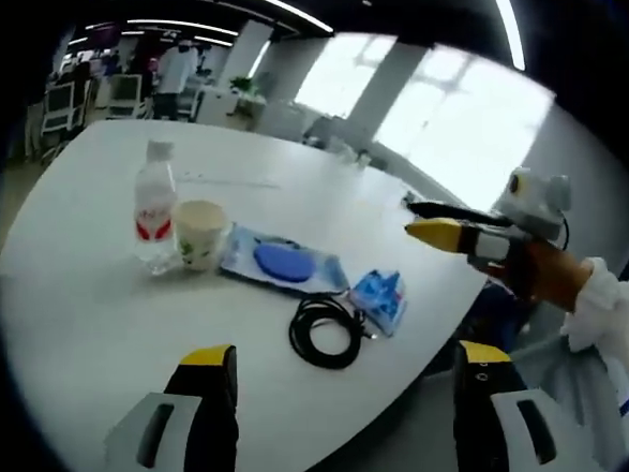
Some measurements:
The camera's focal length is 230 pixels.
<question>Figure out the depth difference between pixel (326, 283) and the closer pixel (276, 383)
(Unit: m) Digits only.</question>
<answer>0.166</answer>
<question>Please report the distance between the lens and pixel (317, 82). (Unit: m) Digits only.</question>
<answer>3.517</answer>
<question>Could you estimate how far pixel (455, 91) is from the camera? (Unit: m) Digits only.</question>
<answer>1.877</answer>
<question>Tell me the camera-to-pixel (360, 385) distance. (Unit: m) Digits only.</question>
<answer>0.250</answer>
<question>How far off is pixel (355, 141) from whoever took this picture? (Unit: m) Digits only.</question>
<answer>2.500</answer>
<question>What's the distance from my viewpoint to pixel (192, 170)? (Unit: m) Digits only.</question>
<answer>0.516</answer>
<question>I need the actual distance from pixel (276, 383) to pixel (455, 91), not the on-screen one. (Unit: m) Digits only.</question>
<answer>3.000</answer>
